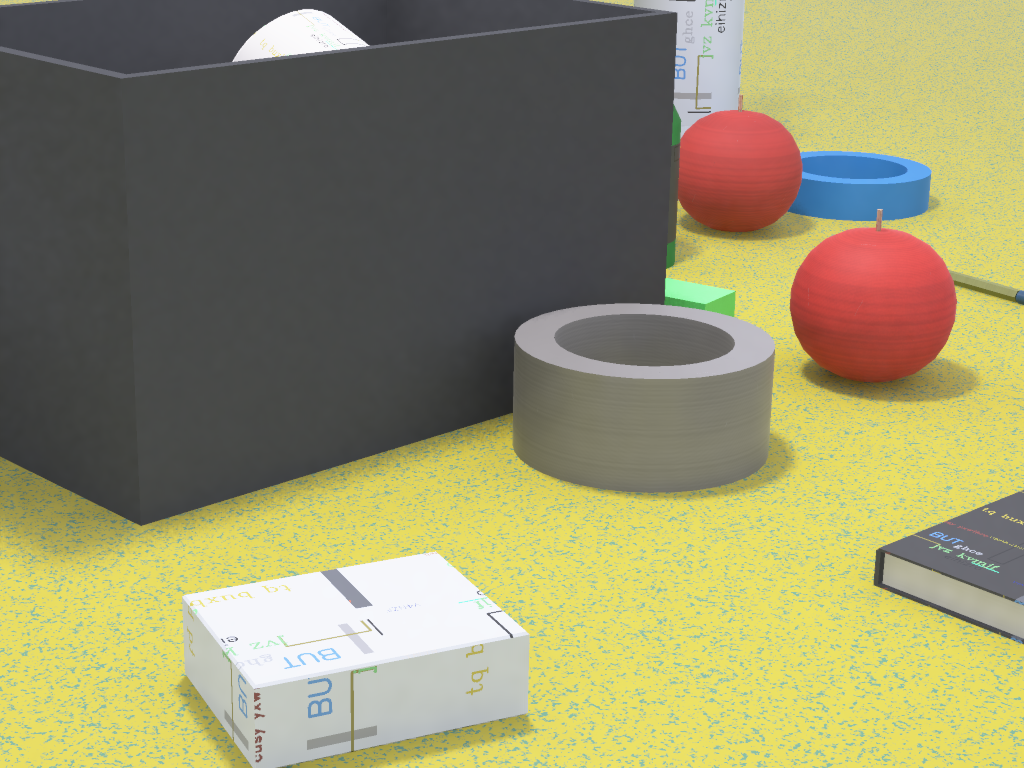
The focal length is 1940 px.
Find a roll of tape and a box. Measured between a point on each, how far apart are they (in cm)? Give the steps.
Roll of tape: at (861, 194), depth ≈ 123.5 cm
Box: at (353, 658), depth ≈ 56.9 cm
Difference across the image ≈ 33.6 cm
Depth difference = 123.5 - 56.9 = 66.6 cm
Total distance = sqrt(difference across the image^2 + depth difference^2) = sqrt(33.6^2 + 66.6^2) = 74.6 cm
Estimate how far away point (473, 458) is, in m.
0.812
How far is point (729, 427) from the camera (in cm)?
78.1
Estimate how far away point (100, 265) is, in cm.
71.8
